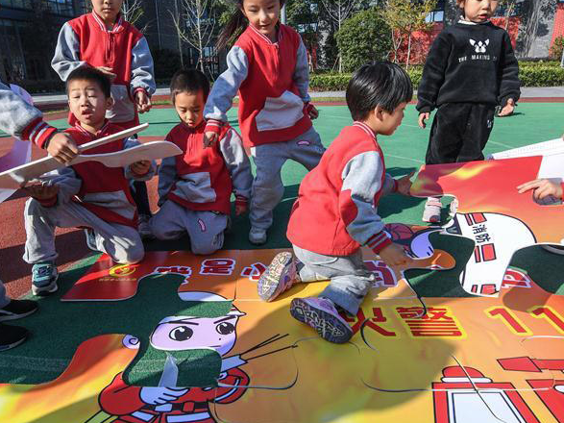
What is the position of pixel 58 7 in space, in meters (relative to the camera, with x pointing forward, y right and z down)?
(25.13, -12.21, -11.23)

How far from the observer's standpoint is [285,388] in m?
1.74

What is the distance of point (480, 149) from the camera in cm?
335

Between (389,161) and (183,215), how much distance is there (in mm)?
3276

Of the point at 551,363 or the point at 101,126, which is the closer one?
the point at 551,363

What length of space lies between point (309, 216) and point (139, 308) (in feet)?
3.49

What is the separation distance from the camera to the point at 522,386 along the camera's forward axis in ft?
5.37

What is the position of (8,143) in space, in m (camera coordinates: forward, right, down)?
(8.43, -4.98, -1.24)

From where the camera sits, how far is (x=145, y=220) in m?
3.56

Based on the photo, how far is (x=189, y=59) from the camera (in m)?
31.1

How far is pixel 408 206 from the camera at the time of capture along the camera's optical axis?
12.9 ft

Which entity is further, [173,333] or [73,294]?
[73,294]

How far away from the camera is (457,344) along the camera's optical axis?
1936 millimetres

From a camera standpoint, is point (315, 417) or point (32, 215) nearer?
point (315, 417)

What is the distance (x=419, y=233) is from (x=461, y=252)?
0.37m

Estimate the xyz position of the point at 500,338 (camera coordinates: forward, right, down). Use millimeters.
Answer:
(1949, 1029, 600)

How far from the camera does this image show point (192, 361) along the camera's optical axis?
6.46 ft

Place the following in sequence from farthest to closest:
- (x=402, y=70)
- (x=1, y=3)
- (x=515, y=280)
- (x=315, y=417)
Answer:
1. (x=1, y=3)
2. (x=515, y=280)
3. (x=402, y=70)
4. (x=315, y=417)

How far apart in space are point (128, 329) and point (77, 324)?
0.96 ft

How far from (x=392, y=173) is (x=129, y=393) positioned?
4.02 m

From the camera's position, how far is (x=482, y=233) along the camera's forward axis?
2.09 meters

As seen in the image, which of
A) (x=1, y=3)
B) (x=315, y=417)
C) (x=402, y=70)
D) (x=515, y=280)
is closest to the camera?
(x=315, y=417)

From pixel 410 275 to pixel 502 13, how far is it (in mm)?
27492
